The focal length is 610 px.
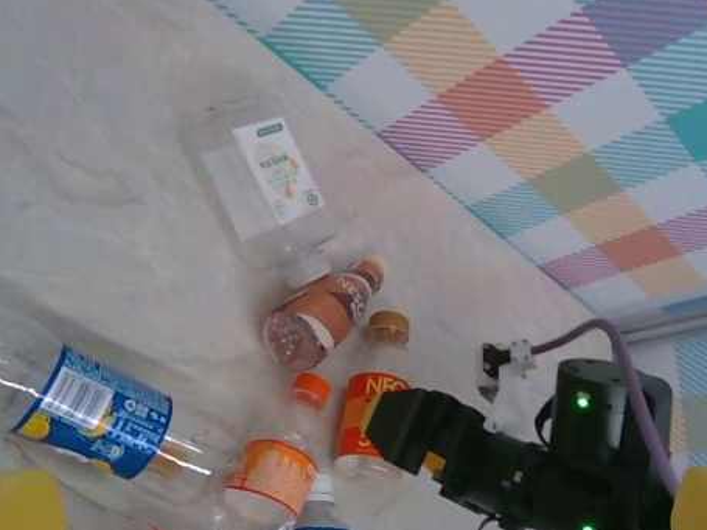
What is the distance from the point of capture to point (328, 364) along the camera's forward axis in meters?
0.56

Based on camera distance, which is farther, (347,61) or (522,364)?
(347,61)

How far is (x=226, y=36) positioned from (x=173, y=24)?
0.06 metres

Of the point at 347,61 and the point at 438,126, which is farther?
the point at 438,126

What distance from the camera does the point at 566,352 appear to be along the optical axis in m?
0.88

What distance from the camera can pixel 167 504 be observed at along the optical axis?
41.9 centimetres

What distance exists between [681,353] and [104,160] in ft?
3.00

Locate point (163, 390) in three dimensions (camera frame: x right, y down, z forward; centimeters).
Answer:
(-13.8, 9.1, 44.4)

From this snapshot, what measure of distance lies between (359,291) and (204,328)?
13.7 cm

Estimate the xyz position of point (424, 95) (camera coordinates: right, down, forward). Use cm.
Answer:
(8.0, -18.8, 67.7)

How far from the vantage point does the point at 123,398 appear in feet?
1.19

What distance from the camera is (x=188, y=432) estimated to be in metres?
0.44

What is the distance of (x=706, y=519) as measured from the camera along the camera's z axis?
3.30 inches

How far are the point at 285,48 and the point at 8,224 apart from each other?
357 mm

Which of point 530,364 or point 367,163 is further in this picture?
point 367,163

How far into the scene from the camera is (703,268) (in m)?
0.87

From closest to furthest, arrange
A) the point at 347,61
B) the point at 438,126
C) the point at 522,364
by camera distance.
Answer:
the point at 522,364 → the point at 347,61 → the point at 438,126

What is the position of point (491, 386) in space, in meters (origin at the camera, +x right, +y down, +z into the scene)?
(0.109, 0.095, 0.477)

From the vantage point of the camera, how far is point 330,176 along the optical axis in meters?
0.64

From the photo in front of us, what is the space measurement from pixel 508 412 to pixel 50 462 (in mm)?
316

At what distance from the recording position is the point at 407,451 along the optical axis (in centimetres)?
44.2

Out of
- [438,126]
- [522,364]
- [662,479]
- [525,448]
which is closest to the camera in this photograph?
[662,479]

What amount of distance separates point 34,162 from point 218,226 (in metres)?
0.15
